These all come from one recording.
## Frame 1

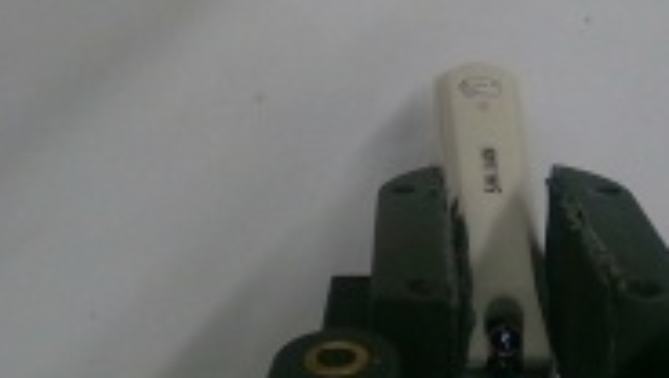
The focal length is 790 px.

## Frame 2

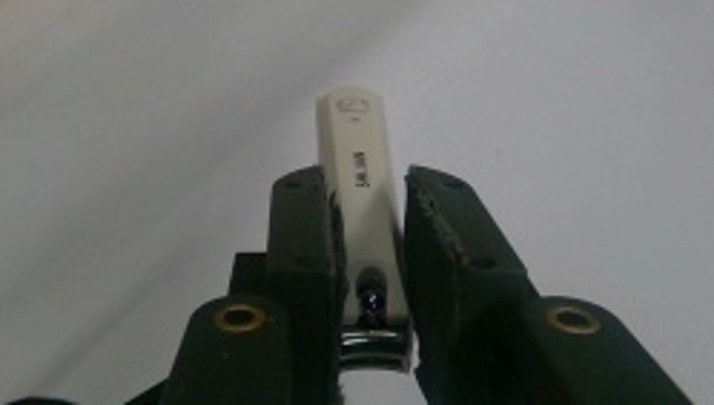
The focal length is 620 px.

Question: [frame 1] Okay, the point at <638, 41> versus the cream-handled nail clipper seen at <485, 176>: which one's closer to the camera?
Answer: the cream-handled nail clipper seen at <485, 176>

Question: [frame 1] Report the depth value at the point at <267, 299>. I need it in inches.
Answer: approx. 5.8 inches

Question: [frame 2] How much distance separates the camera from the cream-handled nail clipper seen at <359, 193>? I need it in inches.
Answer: approx. 4.3 inches

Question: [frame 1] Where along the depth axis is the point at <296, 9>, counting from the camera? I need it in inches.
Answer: approx. 6.8 inches

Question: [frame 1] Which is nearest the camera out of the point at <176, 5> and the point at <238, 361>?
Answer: the point at <238, 361>

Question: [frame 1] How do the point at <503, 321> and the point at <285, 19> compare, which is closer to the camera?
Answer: the point at <503, 321>

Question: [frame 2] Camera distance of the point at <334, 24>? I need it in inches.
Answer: approx. 9.6 inches

